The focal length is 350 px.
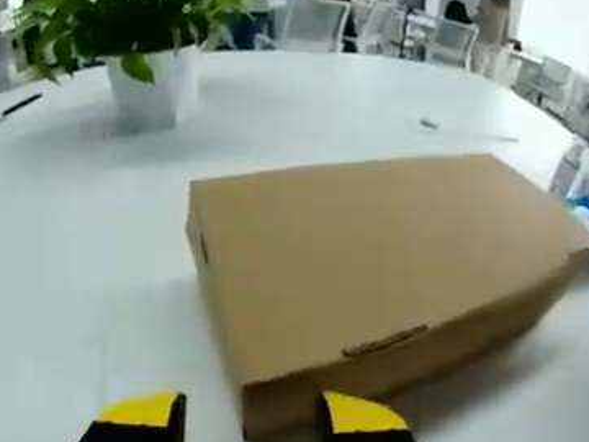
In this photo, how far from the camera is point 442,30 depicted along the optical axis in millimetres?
2766

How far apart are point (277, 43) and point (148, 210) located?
209.2cm

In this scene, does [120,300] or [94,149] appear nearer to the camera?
[120,300]

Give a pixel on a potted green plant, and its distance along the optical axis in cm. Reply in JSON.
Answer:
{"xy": [139, 10], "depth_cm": 35.9}

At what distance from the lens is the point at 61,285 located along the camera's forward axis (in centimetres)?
25.5

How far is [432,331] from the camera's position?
0.154 m

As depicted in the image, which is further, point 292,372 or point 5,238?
point 5,238

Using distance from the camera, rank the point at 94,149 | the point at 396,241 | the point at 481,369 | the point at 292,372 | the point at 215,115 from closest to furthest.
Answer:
the point at 292,372 → the point at 396,241 → the point at 481,369 → the point at 94,149 → the point at 215,115

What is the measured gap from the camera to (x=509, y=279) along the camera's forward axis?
18.1cm

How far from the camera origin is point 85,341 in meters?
0.218

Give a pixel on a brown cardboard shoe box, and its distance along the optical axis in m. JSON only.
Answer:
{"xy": [380, 251], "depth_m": 0.190}

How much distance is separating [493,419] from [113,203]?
42.2 centimetres

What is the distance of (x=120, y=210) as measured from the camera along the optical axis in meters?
0.341

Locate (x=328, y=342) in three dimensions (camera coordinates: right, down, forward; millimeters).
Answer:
(15, 52, 143)

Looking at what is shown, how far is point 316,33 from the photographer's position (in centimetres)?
210.4

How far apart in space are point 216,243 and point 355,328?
86 millimetres

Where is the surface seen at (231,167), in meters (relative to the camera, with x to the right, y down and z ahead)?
(-0.078, -0.067, 0.423)

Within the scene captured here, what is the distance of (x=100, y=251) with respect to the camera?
29.3 centimetres

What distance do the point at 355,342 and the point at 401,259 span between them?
6.3cm
